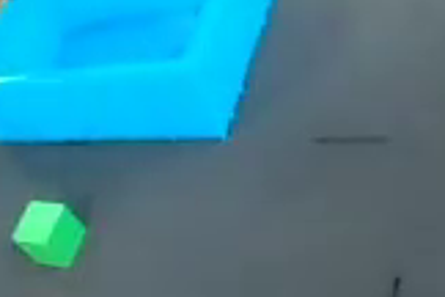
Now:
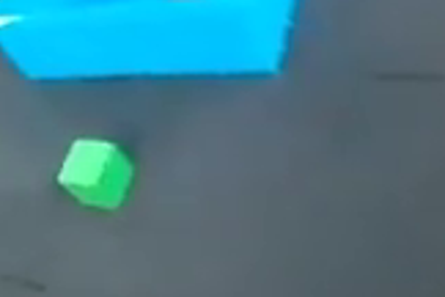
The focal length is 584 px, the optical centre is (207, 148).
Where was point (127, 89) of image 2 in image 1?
[88, 152]
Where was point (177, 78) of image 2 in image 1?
[134, 142]
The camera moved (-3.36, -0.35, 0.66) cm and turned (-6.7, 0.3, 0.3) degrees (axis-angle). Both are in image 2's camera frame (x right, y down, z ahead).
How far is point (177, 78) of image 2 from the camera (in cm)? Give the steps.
Match in image 1: (134, 142)
Lens distortion: small
Without the rotation = (134, 142) rotated by (6.7, -0.3, -0.3) degrees = (130, 74)
Disparity in x = 130 - 177 = -47 px
Pixels from centre = 130 - 207 = -77 px
Depth = (focal length * move right - pixels from centre * move ahead) / disparity = (584 * (-3.36) - (-77) * 0.66) / (-47) = (-1962.24 - (-50.82)) / (-47) = -1911.42 / (-47) = 40.7 cm
